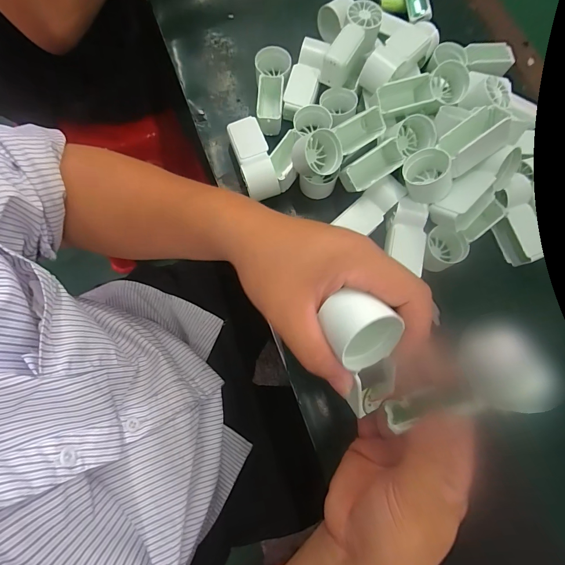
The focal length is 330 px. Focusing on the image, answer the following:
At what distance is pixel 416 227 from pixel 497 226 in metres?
0.09

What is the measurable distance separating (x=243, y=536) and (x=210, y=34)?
0.64 metres

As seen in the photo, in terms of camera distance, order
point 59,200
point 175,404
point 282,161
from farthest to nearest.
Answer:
point 282,161 > point 175,404 > point 59,200

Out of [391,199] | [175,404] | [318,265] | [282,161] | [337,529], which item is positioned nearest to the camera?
[318,265]

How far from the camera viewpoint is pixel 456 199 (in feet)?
0.98

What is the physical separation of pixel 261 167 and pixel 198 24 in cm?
23.9

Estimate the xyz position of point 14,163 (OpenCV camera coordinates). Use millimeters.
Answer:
(-194, -86, 236)

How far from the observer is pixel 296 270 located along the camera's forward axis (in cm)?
18.4

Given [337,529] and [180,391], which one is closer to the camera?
[337,529]

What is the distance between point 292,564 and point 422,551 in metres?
0.11

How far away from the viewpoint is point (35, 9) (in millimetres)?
340

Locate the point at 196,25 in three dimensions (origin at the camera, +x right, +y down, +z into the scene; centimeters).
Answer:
(-10.7, -32.0, 40.7)

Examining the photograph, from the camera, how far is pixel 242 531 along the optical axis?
1.351 ft

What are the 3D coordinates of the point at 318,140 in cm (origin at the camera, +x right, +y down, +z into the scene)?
(3.6, -14.1, 32.4)

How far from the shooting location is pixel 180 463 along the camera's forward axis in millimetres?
274

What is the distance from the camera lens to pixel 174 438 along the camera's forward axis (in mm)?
279

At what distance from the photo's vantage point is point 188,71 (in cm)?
38.6

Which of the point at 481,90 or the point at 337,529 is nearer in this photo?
the point at 337,529

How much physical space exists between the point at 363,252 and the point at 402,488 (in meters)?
0.14

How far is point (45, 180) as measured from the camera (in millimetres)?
243

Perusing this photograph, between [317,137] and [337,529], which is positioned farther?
[317,137]

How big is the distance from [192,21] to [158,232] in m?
0.33

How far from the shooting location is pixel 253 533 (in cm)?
42.0
